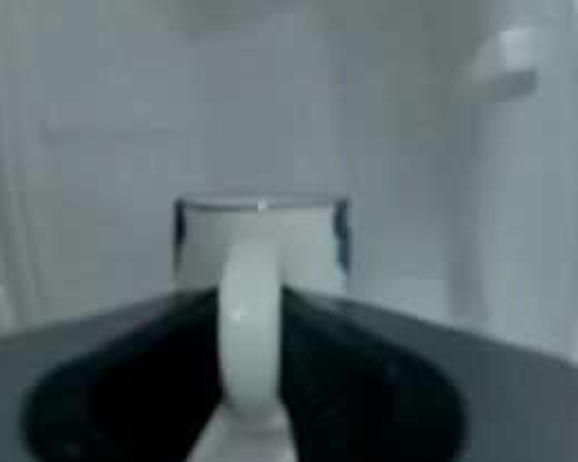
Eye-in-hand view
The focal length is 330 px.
Comparing pixel (376, 56) with pixel (170, 132), the nearer to the camera is pixel (376, 56).
Seen from the camera, pixel (470, 221) lies further off than pixel (50, 194) by about 0.04 meters.
The 3D distance between pixel (470, 221) and the cup at (263, 236) comes to 0.16 meters.
Along the camera's viewing axis, the cup at (263, 236) is 0.12 meters out.
In camera coordinates, pixel (134, 265) has a depth of 0.23 meters.
A string stretched from pixel (376, 56) to pixel (170, 132) would measure 0.17 meters.
Pixel (481, 205) is at a depth of 0.20 meters.
The camera sees pixel (34, 123) at a depth of 0.15 meters.
